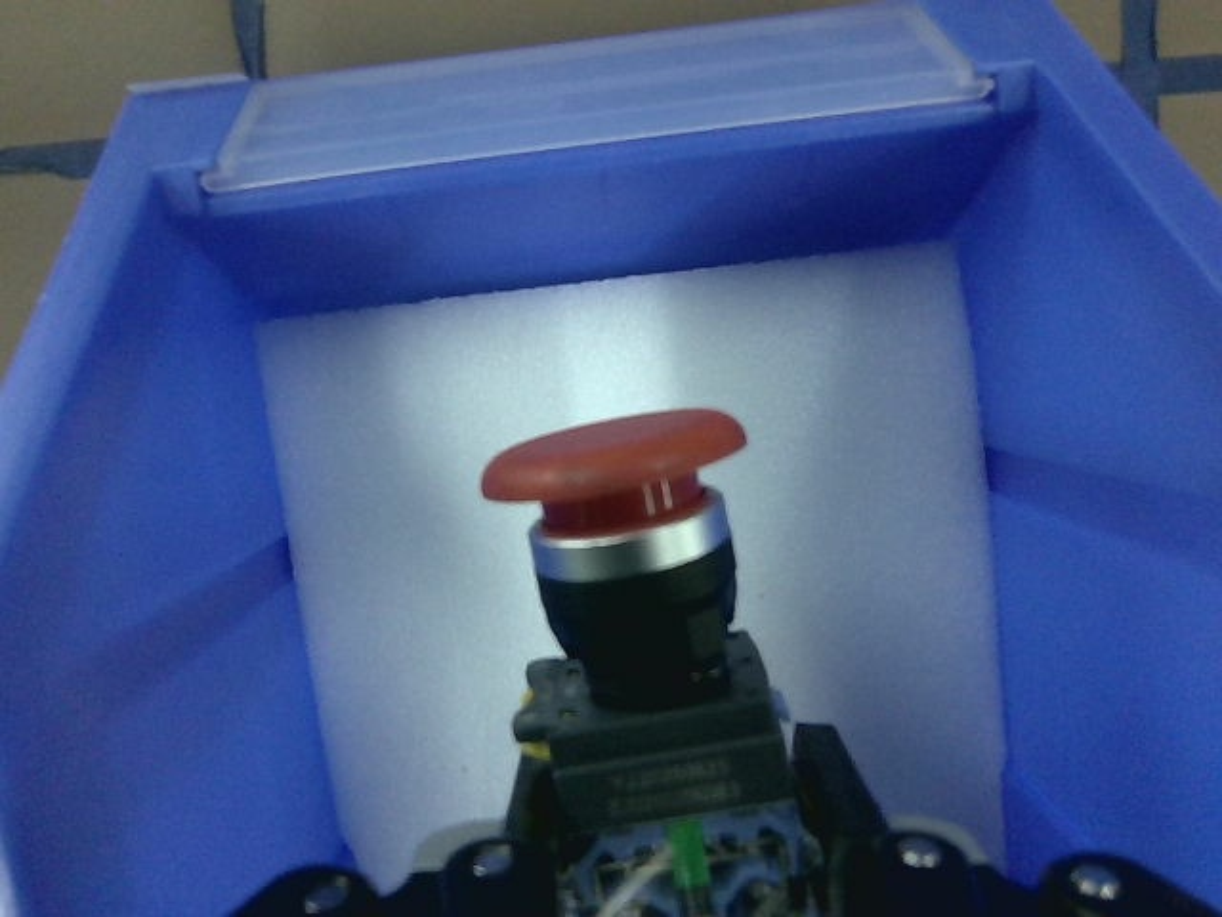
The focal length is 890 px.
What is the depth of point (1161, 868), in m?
0.167
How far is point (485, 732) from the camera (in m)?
0.228
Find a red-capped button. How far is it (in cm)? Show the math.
Position in the image: (613, 476)
Opposite edges: (487, 497), (726, 455)
Apparent size = sqrt((726 - 487)^2 + (497 - 455)^2) = 243 px
Real size ≈ 3.8 cm
Depth = focal length * real size / apparent size = 890 * 3.8 / 243 = 13.9 cm
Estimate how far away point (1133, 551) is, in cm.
16.5
